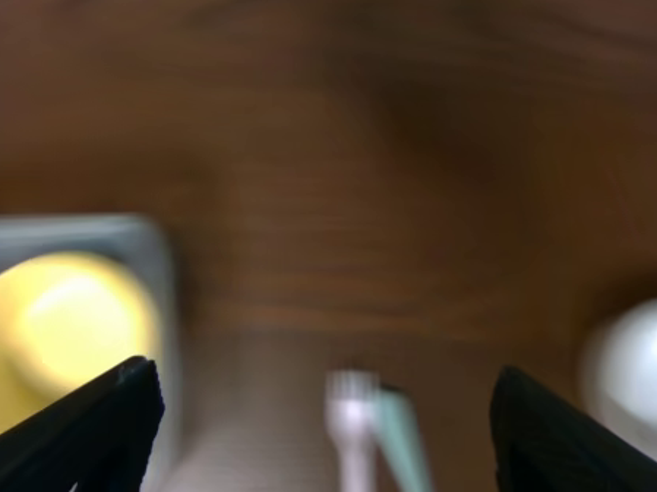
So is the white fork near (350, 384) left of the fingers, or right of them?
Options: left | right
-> right
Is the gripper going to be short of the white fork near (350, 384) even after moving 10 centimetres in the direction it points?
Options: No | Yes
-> Yes
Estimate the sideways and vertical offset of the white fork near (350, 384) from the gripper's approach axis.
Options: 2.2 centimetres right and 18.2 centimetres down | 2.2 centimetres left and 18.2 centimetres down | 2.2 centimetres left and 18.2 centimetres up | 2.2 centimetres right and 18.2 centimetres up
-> 2.2 centimetres right and 18.2 centimetres down
